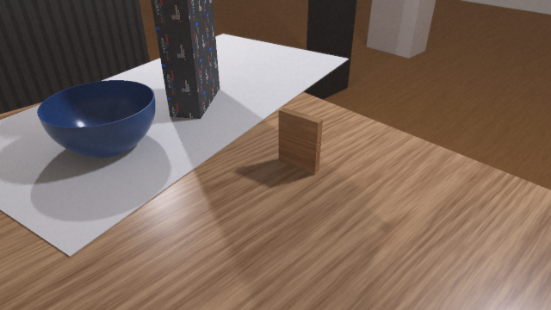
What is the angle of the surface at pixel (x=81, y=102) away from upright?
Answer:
16 deg
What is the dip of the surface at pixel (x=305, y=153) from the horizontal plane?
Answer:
90 deg
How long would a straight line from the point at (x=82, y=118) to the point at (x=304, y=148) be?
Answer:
340 mm
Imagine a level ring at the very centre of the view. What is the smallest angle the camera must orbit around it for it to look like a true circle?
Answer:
57 deg
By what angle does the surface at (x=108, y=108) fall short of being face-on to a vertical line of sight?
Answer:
57 deg
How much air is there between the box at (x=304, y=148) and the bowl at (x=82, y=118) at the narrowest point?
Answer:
174 mm
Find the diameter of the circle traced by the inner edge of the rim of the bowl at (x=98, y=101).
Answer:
144 mm
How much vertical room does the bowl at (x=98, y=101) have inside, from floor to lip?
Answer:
63 mm
